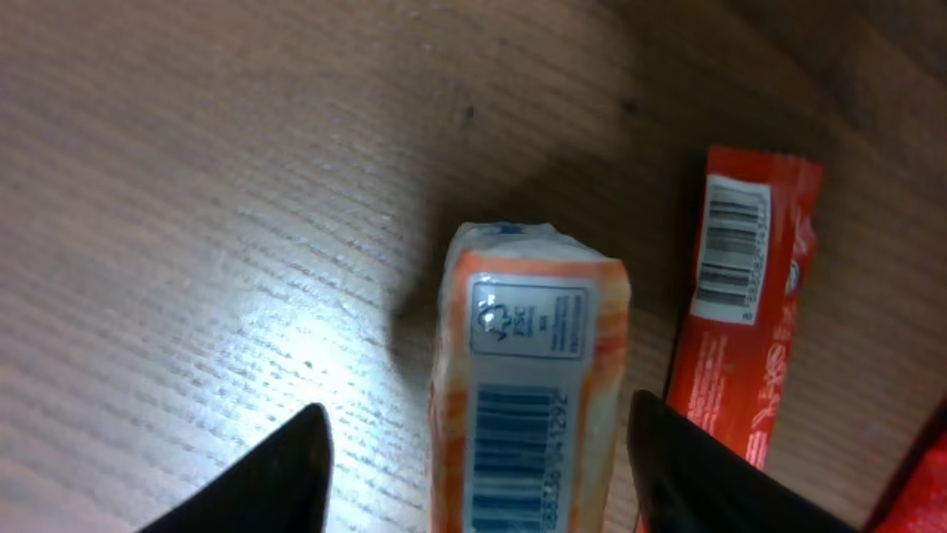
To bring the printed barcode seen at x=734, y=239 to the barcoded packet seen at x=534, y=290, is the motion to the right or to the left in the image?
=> Left
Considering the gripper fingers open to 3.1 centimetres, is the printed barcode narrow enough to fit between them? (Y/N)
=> Y
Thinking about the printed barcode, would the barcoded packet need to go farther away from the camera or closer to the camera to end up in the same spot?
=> Farther
